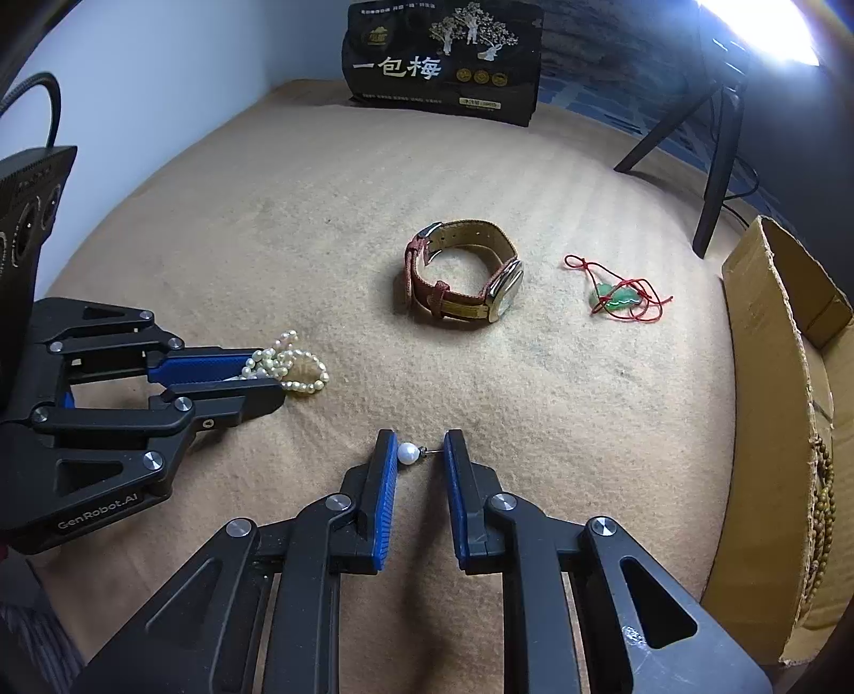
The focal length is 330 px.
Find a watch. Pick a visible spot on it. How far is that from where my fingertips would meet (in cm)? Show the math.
Where the fingertips would meet: at (423, 445), depth ≈ 12.9 cm
Watch: at (487, 307), depth ≈ 14.1 cm
Forward = object depth − fingertip depth = 14.1 − 12.9 = 1.2 cm
Right of the fingertips ≈ 2.8 cm
Down from the fingertips ≈ -5.7 cm
Total distance = √(forward² + right² + down²) = √(1.2² + 2.8² + (-5.7)²) = 6.5 cm
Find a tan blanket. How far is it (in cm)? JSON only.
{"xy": [286, 220], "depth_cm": 20.4}
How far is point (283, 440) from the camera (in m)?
0.126
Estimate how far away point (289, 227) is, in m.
0.199
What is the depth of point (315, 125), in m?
0.308
